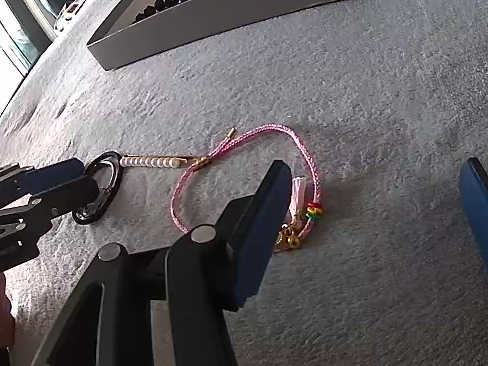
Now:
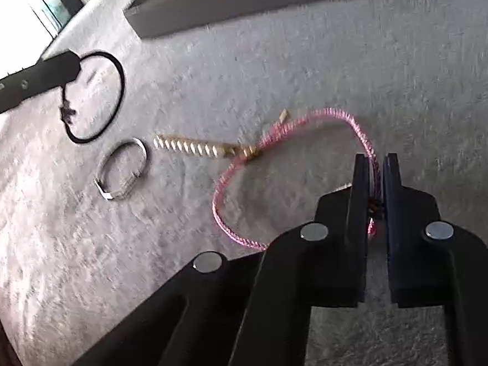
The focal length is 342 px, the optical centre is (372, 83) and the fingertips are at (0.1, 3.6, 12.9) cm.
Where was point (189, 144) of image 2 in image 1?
[149, 159]
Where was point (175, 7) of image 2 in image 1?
[134, 37]
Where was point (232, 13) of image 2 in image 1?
[185, 38]
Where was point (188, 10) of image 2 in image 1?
[145, 38]
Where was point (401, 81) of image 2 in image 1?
[329, 86]
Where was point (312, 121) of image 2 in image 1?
[252, 129]
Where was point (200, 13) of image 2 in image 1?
[156, 40]
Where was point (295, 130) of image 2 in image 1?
[237, 139]
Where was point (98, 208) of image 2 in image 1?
[75, 226]
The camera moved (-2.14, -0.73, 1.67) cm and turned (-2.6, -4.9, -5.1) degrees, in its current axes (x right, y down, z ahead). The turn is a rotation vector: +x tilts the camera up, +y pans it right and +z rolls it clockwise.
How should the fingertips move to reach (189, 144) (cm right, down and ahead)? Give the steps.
In image 1: (149, 159)
Lens distortion: too large to triangulate
Depth ≈ 16.8 cm
Right of the camera ≈ -10.1 cm
Down from the camera ≈ 3.4 cm
From the fingertips = (right, down, depth) - fingertips = (-10.1, 3.4, 16.8) - (0.1, 3.6, 12.9) = (-10.2, -0.2, 3.9) cm
Between the fingers? no
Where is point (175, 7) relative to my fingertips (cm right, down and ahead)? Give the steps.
In image 1: (134, 37)
Lens distortion: too large to triangulate
Depth ≈ 24.0 cm
Right of the camera ≈ -16.0 cm
Down from the camera ≈ -6.2 cm
From the fingertips = (right, down, depth) - fingertips = (-16.0, -6.2, 24.0) - (0.1, 3.6, 12.9) = (-16.1, -9.8, 11.1) cm
Between the fingers? no
